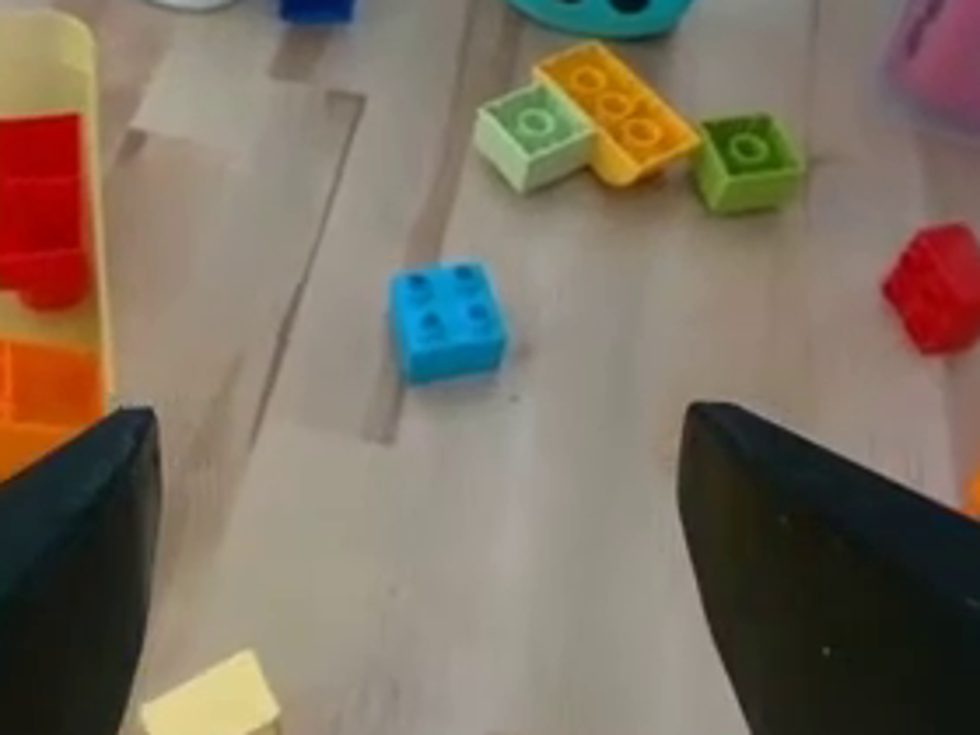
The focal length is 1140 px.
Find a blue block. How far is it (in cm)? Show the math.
Position in the image: (446, 316)
Opposite edges: (392, 332), (502, 310)
Apparent size = √((502 − 392)² + (332 − 310)²) = 112 px
Actual size ≈ 3.7 cm
Distance = focal length × actual size / apparent size = 1140 × 3.7 / 112 = 37.7 cm
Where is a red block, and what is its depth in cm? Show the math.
Position in the image: (943, 288)
Opposite edges: (910, 238), (976, 337)
Apparent size = √((976 − 910)² + (337 − 238)²) = 119 px
Actual size ≈ 3.9 cm
Distance = focal length × actual size / apparent size = 1140 × 3.9 / 119 = 37.4 cm
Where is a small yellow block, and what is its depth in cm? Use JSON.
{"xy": [215, 719], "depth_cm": 28.2}
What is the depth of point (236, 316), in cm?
39.8
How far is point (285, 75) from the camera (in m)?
0.474
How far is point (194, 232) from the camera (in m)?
0.420
